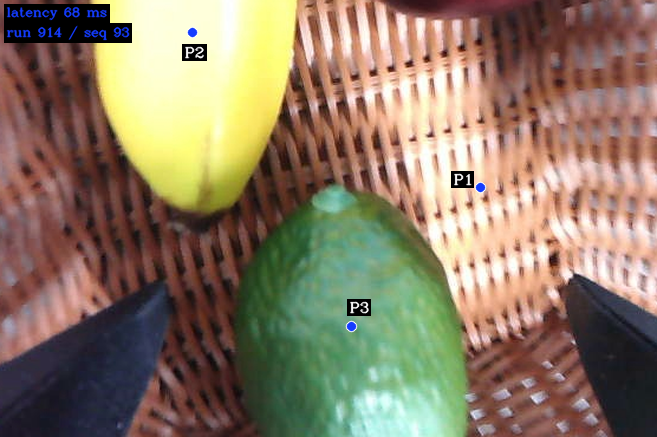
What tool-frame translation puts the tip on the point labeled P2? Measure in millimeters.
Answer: Left 35 mm / up 58 mm / forward 1 mm
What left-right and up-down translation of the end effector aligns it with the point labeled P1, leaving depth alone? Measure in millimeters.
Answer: Right 33 mm / up 6 mm
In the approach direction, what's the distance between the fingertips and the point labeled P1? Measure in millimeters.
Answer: 47 mm
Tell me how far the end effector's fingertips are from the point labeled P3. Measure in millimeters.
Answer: 15 mm
